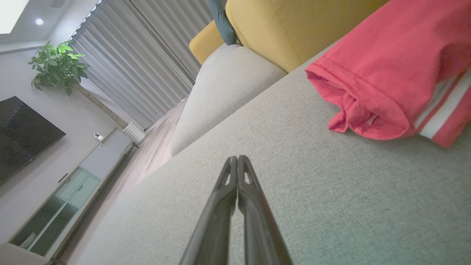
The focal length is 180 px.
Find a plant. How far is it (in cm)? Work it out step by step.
Pixel: (59, 66)
Edge pixels: (54, 87), (62, 42)
Size in pixels = √((62 - 54)² + (87 - 42)²) = 46 px
Physical size ≈ 70.2 cm
Depth = focal length · physical size / size in pixels = 180 · 70.2 / 46 = 274.7 cm
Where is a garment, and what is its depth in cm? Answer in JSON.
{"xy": [397, 69], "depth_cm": 14.8}
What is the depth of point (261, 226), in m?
0.062
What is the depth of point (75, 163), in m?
2.446
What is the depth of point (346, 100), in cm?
18.4
